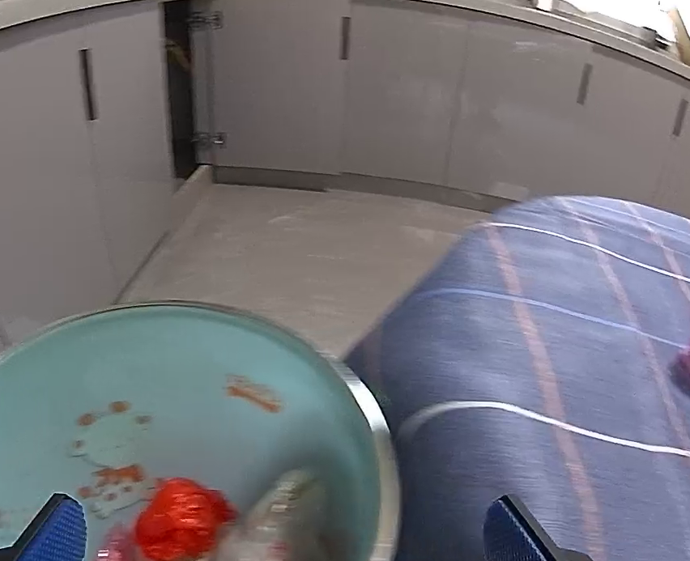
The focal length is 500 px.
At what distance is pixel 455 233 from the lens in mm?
1668

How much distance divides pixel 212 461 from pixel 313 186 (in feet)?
5.124

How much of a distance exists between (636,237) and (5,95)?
811 mm

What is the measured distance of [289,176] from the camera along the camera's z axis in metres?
1.791

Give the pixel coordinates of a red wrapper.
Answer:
[180,520]

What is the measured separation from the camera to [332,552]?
0.737 ft

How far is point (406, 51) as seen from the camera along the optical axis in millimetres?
1514

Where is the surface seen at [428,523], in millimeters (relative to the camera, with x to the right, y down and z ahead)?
(33, 88, 168)

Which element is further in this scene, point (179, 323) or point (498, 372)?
point (179, 323)

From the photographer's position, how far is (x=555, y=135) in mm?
1614

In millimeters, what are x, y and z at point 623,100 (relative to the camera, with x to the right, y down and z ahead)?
(990, -668, 1498)

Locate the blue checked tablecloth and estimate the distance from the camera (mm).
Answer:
(567, 413), 201 mm

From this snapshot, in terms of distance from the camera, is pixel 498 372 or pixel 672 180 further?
pixel 672 180

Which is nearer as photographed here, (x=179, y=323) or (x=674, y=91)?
(x=179, y=323)

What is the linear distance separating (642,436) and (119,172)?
1087 mm

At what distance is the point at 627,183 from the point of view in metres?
1.667

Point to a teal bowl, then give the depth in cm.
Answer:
[154, 413], 29.6 cm

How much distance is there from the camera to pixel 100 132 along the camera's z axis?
0.909 m

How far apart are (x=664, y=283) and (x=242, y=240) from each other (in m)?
1.295

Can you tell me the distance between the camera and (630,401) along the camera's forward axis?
0.221m
